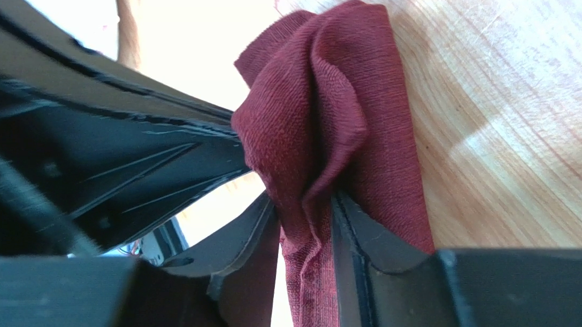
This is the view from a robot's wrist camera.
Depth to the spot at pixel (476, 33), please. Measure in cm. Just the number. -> 11.0
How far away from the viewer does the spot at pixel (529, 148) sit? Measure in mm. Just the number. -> 106
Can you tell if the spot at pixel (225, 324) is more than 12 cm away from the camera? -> No
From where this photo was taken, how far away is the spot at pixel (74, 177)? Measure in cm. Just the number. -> 12.5
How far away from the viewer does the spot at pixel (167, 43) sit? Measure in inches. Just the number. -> 11.6
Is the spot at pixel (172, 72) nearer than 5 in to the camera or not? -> No
